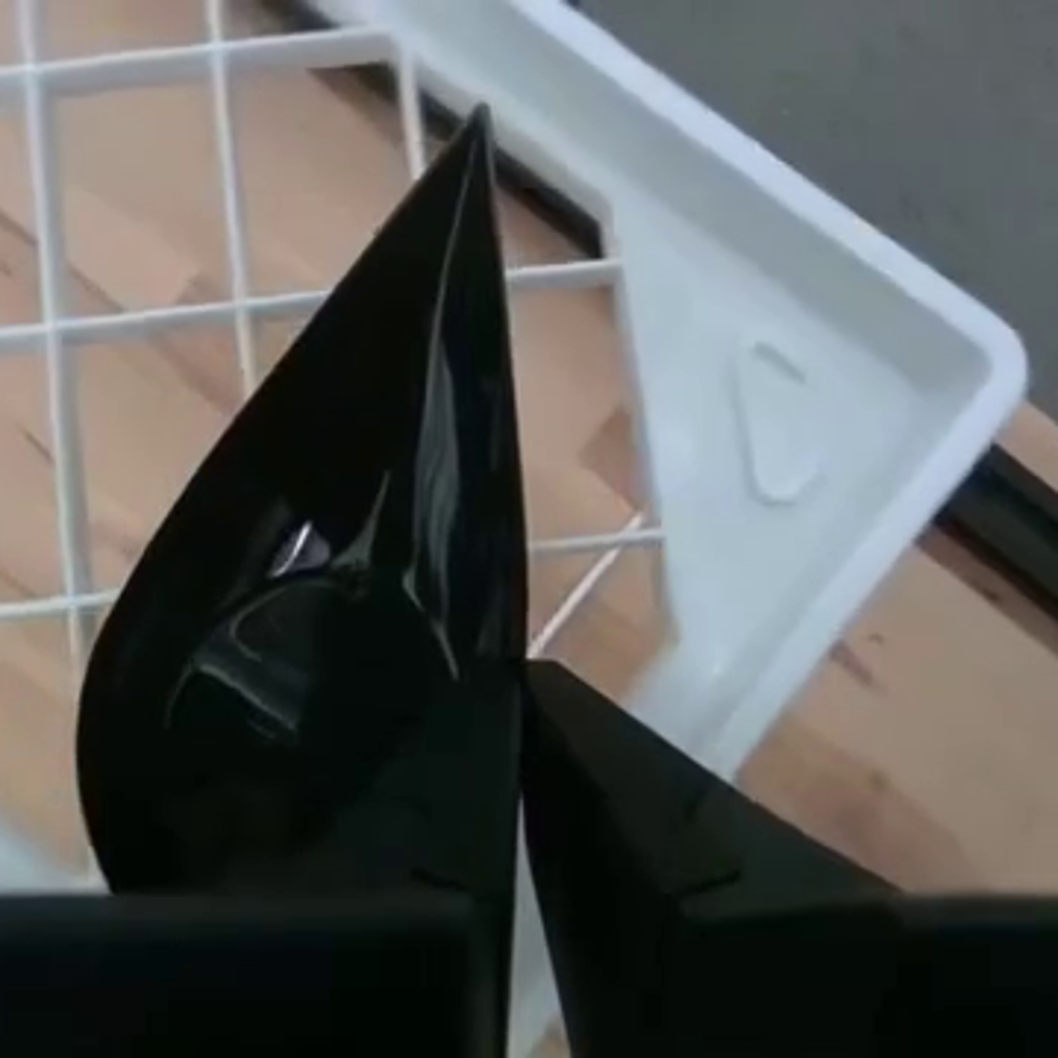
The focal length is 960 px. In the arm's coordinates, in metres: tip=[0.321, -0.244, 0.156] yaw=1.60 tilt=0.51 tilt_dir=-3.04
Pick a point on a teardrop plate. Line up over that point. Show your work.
Teardrop plate: pixel (339, 615)
Spot straight below the gripper: (485, 684)
Offset right in the picture ≈ -0.021 m
Offset up in the picture ≈ 0.009 m
Picture right, in the arm's axes = (cos(yaw), sin(yaw)) = (cos(1.60), sin(1.60)) = (-0.029, 1.000)
Picture up, in the arm's axes = (-sin(yaw), cos(yaw)) = (-1.000, -0.029)
Move = offset right * picture right + offset up * picture up = -0.021 * (-0.029, 1.000) + 0.009 * (-1.000, -0.029) = (-0.008, -0.021) m
Target = tip + move = (0.321, -0.244) + (-0.008, -0.021) = (0.313, -0.265) m
Distance to move = sqrt((-0.008)^2 + (-0.021)^2) = 0.022 m
Lined up to begin with (within 0.02 m)? 0.022 >= 0.02, so no
